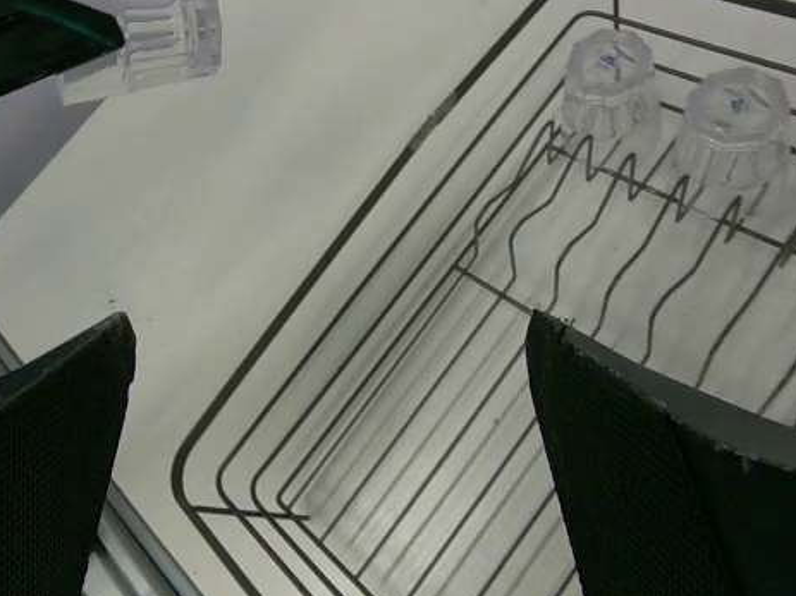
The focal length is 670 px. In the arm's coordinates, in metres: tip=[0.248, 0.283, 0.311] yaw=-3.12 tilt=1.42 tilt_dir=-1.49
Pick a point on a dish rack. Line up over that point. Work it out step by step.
Dish rack: pixel (363, 478)
Spot straight below the gripper: (524, 516)
Offset right in the image ≈ -0.098 m
Offset up in the image ≈ 0.030 m
Image right, in the arm's axes = (cos(yaw), sin(yaw)) = (cos(-3.12), sin(-3.12)) = (-1.000, -0.022)
Image up, in the arm's axes = (-sin(yaw), cos(yaw)) = (0.022, -1.000)
Move = offset right × image right + offset up × image up = -0.098 × (-1.000, -0.022) + 0.030 × (0.022, -1.000) = (0.099, -0.028) m
New position = tip + move = (0.248, 0.283) + (0.099, -0.028) = (0.347, 0.255) m
Length of the move = √(0.099² + (-0.028)²) = 0.103 m
Lined up before the move (within 0.02 m)? 0.103 ≥ 0.02, so no
